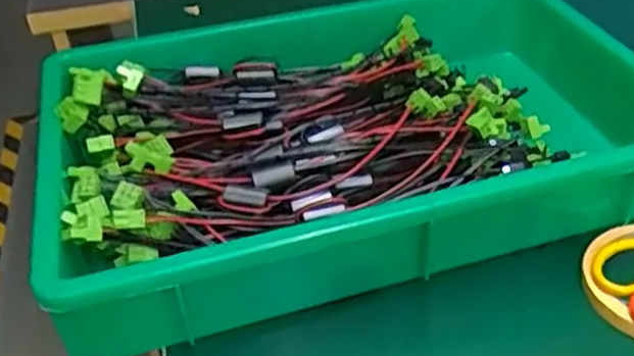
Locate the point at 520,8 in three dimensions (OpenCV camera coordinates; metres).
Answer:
(0.193, -0.161, 0.688)

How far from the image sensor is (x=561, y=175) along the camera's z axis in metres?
0.451

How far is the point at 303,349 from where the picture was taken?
0.454 meters

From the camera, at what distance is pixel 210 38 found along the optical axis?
664mm

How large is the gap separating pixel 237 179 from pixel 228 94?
8.9 centimetres

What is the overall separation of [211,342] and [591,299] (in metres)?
0.238

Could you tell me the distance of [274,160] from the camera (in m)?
0.512

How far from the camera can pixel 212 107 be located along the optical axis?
1.856 ft

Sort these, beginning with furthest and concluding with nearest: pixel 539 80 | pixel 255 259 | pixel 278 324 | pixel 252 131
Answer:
pixel 539 80 > pixel 252 131 > pixel 278 324 > pixel 255 259

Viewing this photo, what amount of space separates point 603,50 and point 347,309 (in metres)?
0.335

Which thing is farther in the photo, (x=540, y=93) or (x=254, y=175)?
(x=540, y=93)

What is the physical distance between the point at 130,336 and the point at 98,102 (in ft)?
0.680

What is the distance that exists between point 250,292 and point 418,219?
10.7cm

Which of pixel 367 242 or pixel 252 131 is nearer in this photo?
pixel 367 242

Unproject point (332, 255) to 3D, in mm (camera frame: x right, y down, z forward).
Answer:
(9, 45, 436)

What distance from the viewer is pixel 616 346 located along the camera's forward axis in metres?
0.436

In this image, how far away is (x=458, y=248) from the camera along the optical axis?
1.562 feet

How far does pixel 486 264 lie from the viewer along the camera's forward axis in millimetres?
491

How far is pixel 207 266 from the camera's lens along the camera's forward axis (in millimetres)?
410

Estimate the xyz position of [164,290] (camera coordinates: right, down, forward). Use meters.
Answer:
(-0.082, 0.061, 0.415)

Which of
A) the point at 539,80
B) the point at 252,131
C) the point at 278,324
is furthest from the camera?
the point at 539,80

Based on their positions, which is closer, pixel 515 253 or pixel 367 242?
pixel 367 242
